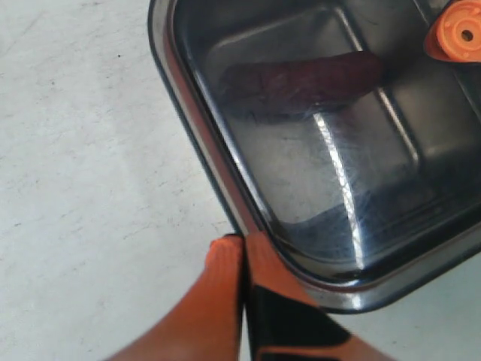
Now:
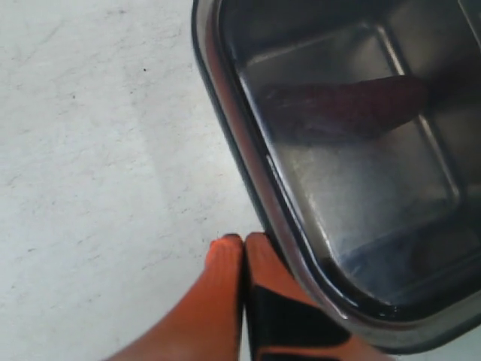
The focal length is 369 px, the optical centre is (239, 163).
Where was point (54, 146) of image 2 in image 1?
[36, 128]
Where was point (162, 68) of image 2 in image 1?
[136, 54]
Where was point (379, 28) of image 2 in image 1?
[337, 9]
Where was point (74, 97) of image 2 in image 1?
[53, 83]
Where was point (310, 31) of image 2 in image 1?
[273, 15]
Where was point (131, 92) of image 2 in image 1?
[107, 77]
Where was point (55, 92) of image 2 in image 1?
[36, 78]
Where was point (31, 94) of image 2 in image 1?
[13, 81]
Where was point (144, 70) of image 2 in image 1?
[119, 56]
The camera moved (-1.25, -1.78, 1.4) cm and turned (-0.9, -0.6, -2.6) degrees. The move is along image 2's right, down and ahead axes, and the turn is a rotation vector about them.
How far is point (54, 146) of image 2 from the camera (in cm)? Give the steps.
Match in image 1: (36, 128)
Lens distortion: small
Corrected for the turn = (36, 128) rotated by (0.9, 0.6, 2.6) degrees = (43, 113)
Disparity in y = 113 − 146 = -33 px
Pixels from centre = 113 − 163 = -50 px
Depth = (focal length × move down − pixels from centre × move ahead) ÷ disparity = (369 × (-1.78) − (-50) × 1.4) ÷ (-33) = (-656.82 − (-70)) ÷ (-33) = -586.82 ÷ (-33) = 17.8 cm
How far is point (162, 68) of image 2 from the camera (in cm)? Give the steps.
Match in image 1: (136, 54)
Lens distortion: small
Corrected for the turn = (136, 54) rotated by (0.9, 0.6, 2.6) degrees = (145, 43)
Disparity in y = 43 − 68 = -25 px
Pixels from centre = 43 − 163 = -120 px
Depth = (focal length × move down − pixels from centre × move ahead) ÷ disparity = (369 × (-1.78) − (-120) × 1.4) ÷ (-25) = (-656.82 − (-168)) ÷ (-25) = -488.82 ÷ (-25) = 19.6 cm
